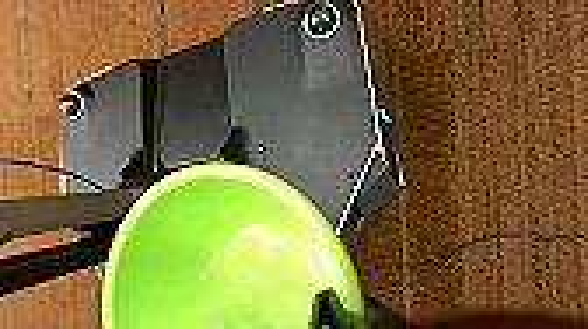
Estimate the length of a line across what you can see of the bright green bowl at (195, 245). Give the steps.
Physical span ~ 10.0 cm
Edges: (113, 245), (341, 245)
Apparent span = 341 - 113 = 228 px
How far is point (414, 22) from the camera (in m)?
0.692
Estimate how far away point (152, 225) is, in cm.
15.0
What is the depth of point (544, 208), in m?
0.622
